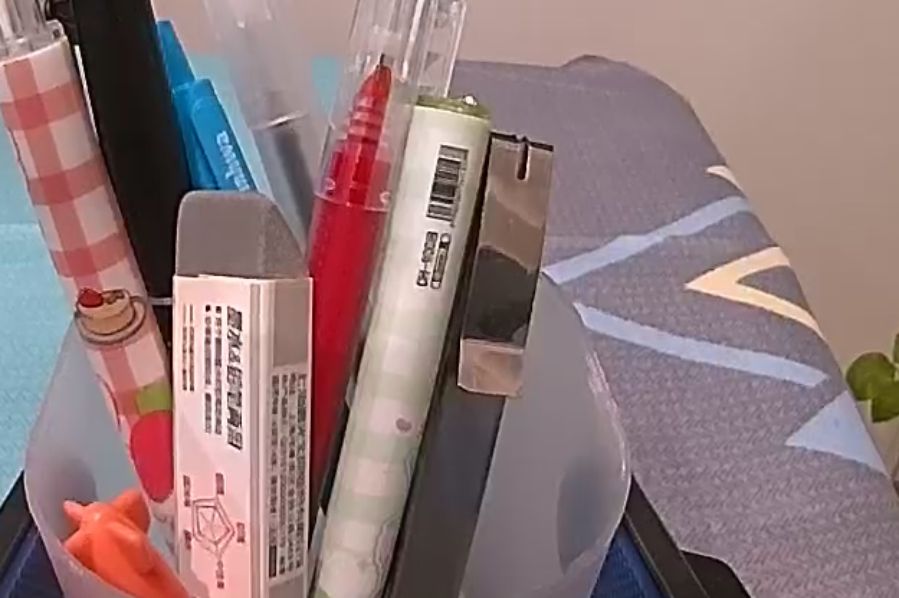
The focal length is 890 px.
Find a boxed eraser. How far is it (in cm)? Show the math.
Pixel: (243, 426)
Opposite edges: (173, 406), (308, 406)
Apparent size = 308 − 173 = 135 px
True size ≈ 1.7 cm
Distance = focal length × true size ÷ apparent size = 890 × 1.7 ÷ 135 = 11.2 cm
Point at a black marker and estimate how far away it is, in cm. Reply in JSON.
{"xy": [128, 109], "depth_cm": 10.9}
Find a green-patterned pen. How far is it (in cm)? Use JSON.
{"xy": [409, 339], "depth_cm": 11.0}
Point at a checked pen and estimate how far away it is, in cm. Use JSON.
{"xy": [78, 224], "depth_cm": 10.4}
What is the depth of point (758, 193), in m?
0.642
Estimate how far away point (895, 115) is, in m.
0.586
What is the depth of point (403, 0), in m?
0.112
